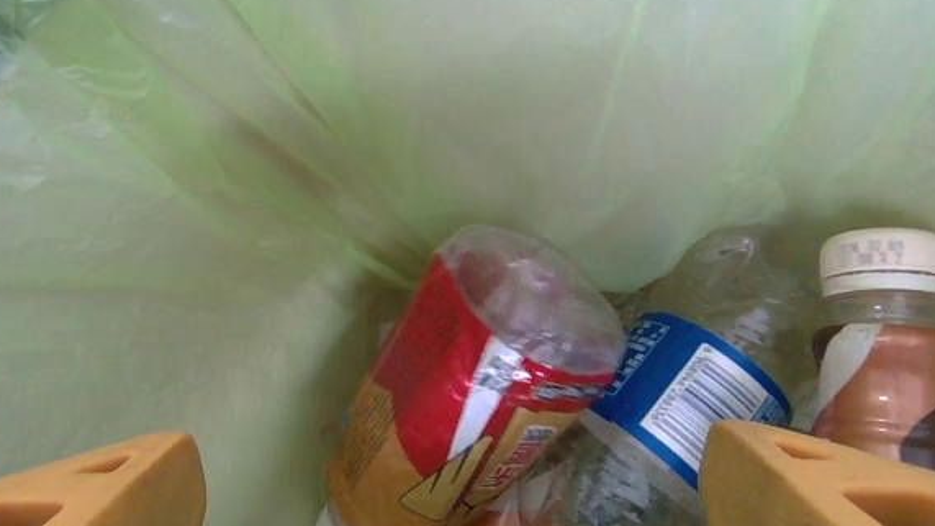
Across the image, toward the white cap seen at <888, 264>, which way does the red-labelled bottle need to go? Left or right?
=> right
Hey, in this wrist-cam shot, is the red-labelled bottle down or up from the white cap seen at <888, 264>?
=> down
